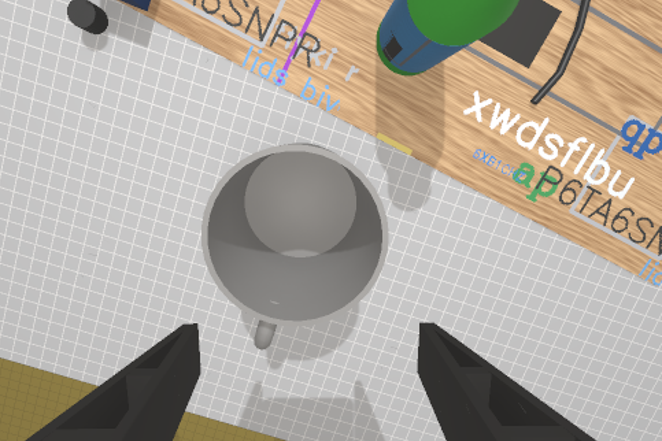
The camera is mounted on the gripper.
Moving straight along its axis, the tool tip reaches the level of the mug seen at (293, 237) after 17 centimeters.
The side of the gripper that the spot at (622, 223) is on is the right.
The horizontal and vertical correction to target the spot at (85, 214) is 17 centimeters left and 1 centimeter up.
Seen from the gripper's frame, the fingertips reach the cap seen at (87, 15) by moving 15 centimeters left, 14 centimeters up and 16 centimeters forward.
